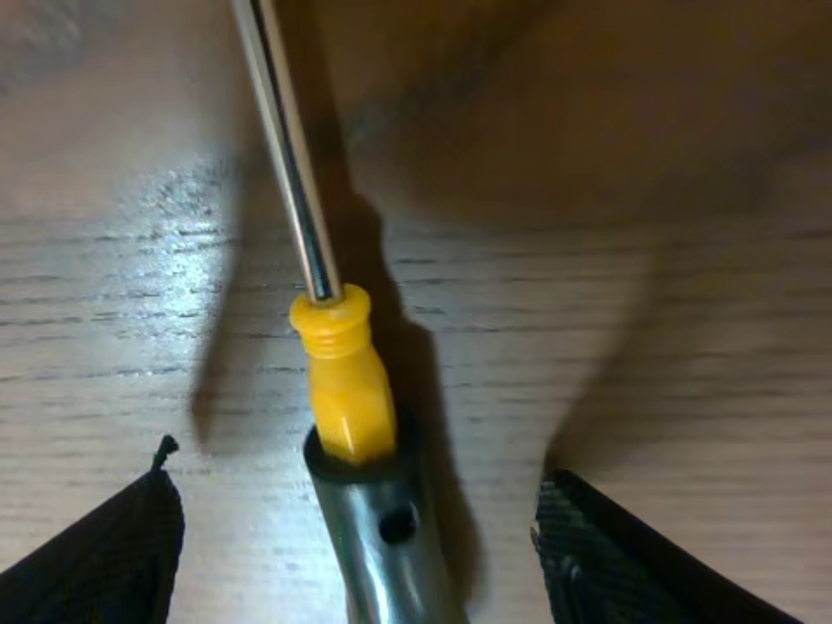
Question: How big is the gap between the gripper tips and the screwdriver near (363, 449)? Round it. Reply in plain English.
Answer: From the end effector fingertips to the screwdriver near (363, 449) it is 2cm.

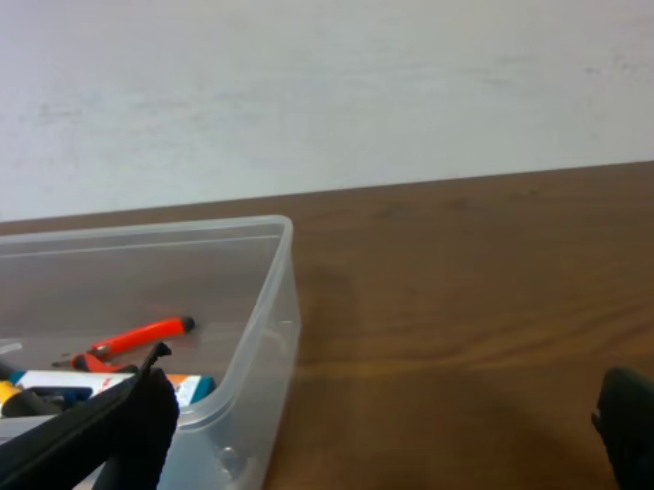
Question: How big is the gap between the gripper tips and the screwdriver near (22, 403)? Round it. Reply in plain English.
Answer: From the end effector fingertips to the screwdriver near (22, 403) it is 27cm.

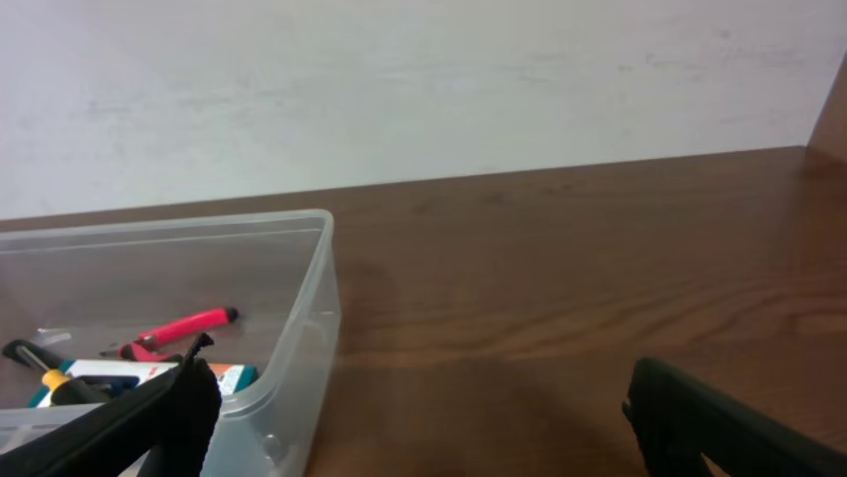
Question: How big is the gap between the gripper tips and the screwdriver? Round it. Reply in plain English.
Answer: From the end effector fingertips to the screwdriver it is 27cm.

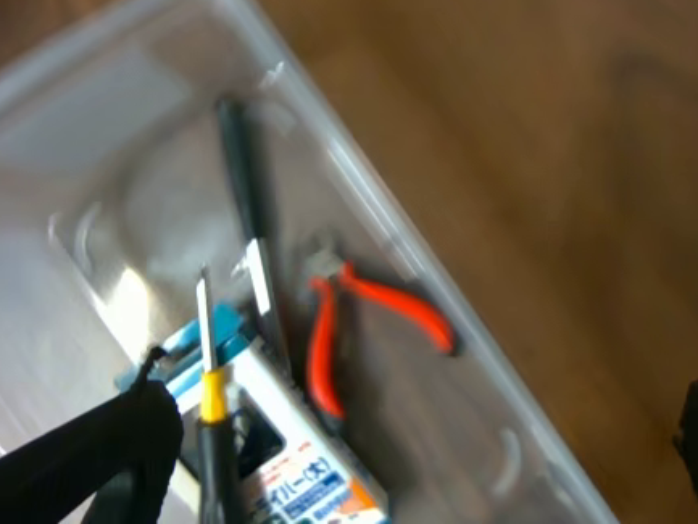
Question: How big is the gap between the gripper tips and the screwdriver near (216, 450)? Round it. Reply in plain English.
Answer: From the end effector fingertips to the screwdriver near (216, 450) it is 20cm.

